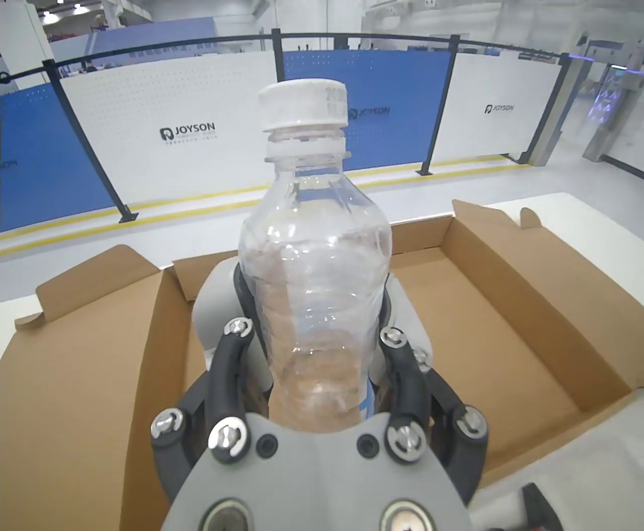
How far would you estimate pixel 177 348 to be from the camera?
0.293 metres

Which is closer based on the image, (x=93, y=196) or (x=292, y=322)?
(x=292, y=322)

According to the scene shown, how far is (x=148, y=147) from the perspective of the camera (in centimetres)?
182.6

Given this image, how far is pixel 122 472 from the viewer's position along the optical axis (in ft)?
0.555

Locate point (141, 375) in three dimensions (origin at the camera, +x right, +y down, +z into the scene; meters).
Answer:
(-0.170, 0.096, 0.225)

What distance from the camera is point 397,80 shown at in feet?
6.362

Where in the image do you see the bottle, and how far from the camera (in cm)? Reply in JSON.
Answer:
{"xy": [315, 281], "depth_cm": 9.1}

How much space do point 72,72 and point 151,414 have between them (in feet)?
7.961

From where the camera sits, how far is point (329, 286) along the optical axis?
0.302 feet

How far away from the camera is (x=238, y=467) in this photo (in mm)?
55

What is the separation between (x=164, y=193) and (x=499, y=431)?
8.598 feet

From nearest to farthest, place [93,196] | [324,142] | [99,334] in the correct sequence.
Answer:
[324,142]
[99,334]
[93,196]

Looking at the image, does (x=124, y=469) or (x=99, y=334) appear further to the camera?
(x=99, y=334)

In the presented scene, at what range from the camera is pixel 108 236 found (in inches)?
75.11

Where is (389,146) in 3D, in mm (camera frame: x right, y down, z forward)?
(714, -1293, 2347)

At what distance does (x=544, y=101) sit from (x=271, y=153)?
379.8cm

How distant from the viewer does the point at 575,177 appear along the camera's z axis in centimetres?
254.2

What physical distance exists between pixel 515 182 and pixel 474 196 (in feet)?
2.275
